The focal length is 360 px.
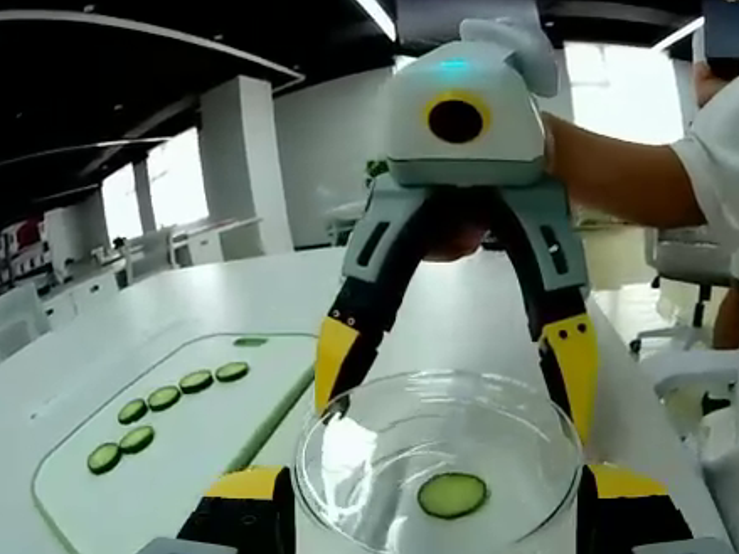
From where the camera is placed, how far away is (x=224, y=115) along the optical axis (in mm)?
4055

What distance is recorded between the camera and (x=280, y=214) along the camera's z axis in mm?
4692

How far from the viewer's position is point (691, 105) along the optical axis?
3029mm

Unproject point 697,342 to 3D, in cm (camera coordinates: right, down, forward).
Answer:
(139.0, 26.9, 102.2)

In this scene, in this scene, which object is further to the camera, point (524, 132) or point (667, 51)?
point (667, 51)

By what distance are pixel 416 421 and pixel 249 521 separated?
0.321 feet

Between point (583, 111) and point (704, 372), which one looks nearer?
point (704, 372)

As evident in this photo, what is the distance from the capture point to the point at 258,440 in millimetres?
204

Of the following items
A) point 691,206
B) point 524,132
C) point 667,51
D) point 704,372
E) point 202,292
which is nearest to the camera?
point 524,132

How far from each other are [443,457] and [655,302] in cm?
257.4

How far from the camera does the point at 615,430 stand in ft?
0.481

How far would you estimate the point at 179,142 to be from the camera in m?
5.033

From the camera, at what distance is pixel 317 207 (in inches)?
209.75

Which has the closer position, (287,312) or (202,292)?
(287,312)

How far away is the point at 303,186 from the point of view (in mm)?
5303

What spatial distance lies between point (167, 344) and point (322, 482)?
38.1 cm

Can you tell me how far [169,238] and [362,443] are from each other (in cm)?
287.7

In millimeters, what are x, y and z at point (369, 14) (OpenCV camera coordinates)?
(-125, -2453, 2681)

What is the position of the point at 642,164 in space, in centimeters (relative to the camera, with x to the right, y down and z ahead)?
(21.2, -9.6, 21.3)

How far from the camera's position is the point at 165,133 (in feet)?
15.607

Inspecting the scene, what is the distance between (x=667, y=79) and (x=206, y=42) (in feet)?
18.728

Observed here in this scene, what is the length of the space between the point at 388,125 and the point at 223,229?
11.458 feet

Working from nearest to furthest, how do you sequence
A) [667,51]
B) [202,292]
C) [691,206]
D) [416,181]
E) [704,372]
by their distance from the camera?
[416,181]
[691,206]
[704,372]
[202,292]
[667,51]
